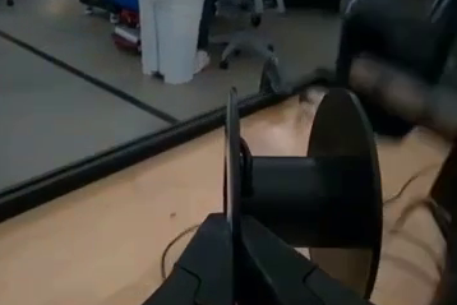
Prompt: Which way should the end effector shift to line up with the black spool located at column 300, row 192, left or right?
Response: right

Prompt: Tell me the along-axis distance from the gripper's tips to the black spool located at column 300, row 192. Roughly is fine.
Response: 1 in

